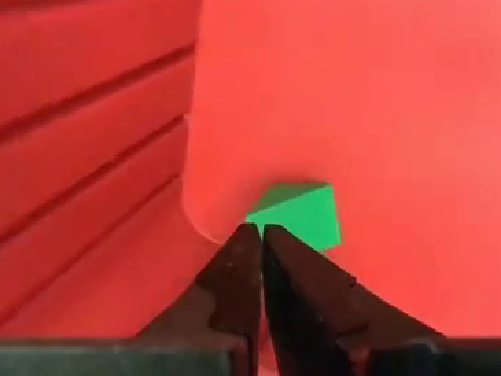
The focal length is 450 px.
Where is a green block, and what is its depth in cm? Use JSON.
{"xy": [295, 205], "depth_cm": 18.4}
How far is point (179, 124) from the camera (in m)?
0.203
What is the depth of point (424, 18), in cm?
15.3
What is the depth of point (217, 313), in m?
0.063
